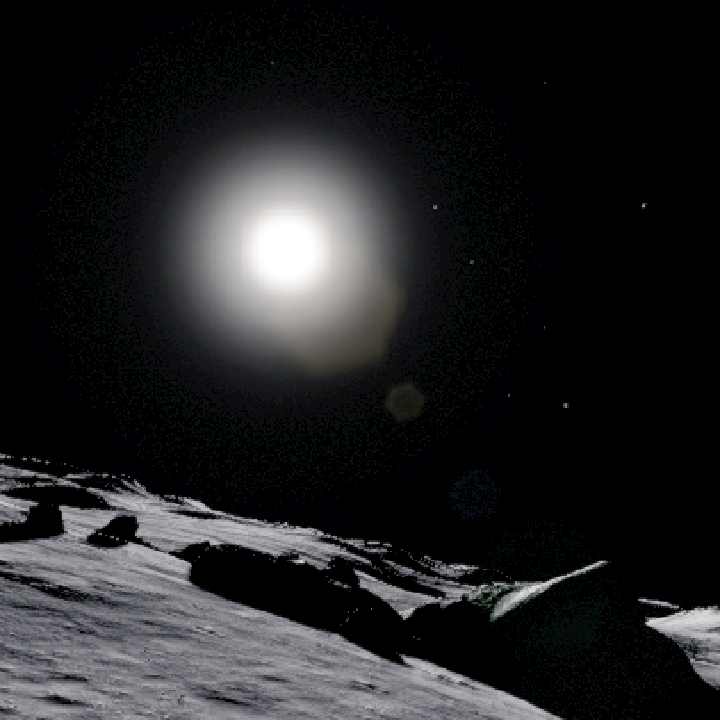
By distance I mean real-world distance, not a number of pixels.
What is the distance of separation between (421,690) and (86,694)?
772 centimetres

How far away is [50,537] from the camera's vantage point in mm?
23933

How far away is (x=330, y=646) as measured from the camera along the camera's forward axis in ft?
50.3

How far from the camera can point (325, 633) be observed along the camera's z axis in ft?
60.4

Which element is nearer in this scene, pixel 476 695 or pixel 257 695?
pixel 257 695

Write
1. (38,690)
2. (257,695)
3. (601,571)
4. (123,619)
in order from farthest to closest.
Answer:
(601,571) → (123,619) → (257,695) → (38,690)

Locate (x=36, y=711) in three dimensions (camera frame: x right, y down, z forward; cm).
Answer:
(-414, 465, 739)

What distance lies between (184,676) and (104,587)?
26.0 feet

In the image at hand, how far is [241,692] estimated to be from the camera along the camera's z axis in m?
9.69

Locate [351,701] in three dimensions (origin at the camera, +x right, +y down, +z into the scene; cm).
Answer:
(-14, 676, 1037)

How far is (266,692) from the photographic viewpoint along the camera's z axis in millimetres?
9936

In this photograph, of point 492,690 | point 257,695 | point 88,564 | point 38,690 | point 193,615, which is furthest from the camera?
point 88,564

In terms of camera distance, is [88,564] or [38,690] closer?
[38,690]

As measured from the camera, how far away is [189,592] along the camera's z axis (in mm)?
18951

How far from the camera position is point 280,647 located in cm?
1384

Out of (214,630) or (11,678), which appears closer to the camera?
(11,678)

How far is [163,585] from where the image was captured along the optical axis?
62.8ft

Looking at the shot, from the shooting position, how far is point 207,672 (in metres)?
10.5

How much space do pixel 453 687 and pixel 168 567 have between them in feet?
48.0

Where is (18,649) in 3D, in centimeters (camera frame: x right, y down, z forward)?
(-569, 503, 985)

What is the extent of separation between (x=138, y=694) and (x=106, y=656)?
1.98 meters

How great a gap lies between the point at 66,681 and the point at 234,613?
8672 millimetres

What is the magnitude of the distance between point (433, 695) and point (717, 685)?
59275 mm
